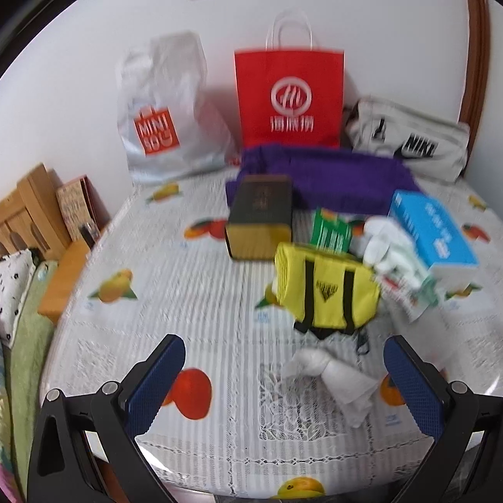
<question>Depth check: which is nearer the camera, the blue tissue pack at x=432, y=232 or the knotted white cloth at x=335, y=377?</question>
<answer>The knotted white cloth</answer>
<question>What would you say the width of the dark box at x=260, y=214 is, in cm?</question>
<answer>7.5 cm</answer>
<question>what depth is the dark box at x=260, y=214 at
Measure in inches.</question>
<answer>10.7 in</answer>
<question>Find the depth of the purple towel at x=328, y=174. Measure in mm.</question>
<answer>463 mm</answer>
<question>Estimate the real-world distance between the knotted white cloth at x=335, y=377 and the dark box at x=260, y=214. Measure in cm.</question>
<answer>19.6 cm</answer>
